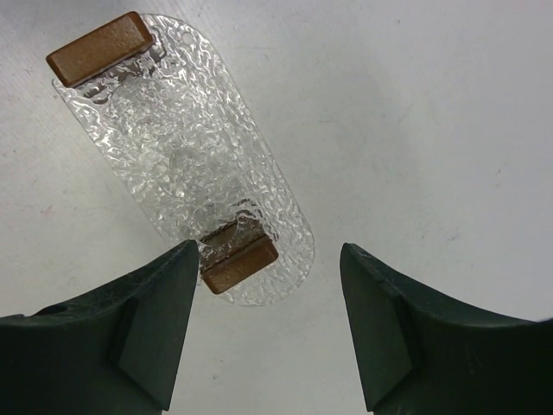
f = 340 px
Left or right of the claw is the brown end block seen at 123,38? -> left
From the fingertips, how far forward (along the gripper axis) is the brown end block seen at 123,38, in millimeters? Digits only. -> 119
